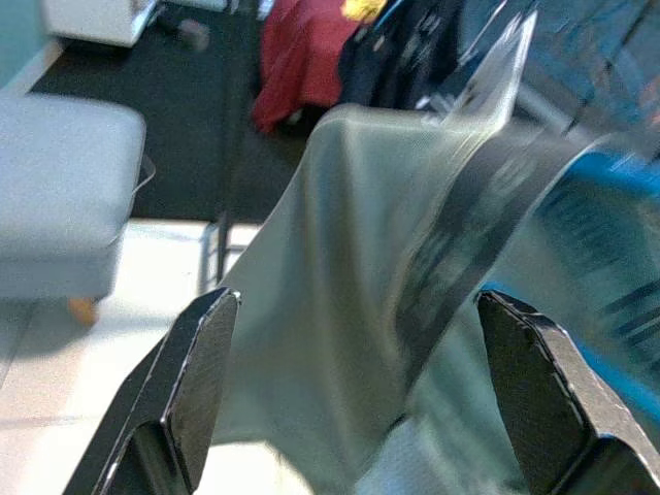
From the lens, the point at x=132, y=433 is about 6 cm away.
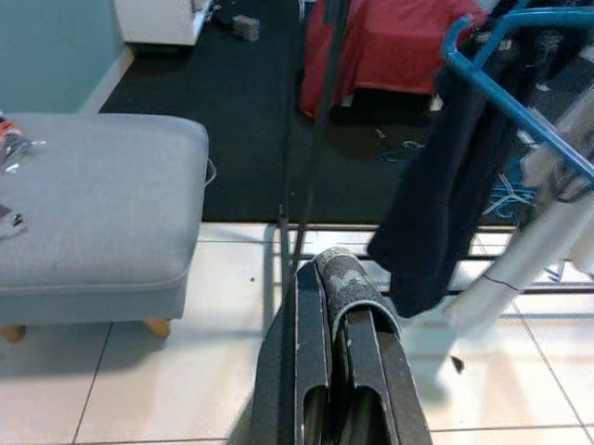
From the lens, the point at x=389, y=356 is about 7 cm away.
